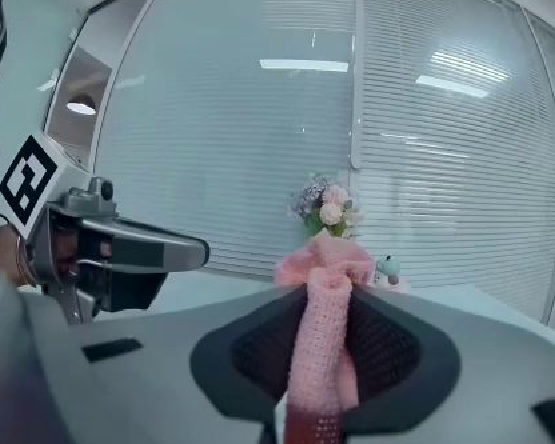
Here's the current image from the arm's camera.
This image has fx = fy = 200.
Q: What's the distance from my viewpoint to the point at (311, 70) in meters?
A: Maybe 0.552 m.
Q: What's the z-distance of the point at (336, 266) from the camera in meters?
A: About 0.110 m from the camera.
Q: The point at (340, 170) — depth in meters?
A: Around 0.574 m.
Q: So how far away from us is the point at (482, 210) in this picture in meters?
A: Close to 0.469 m.
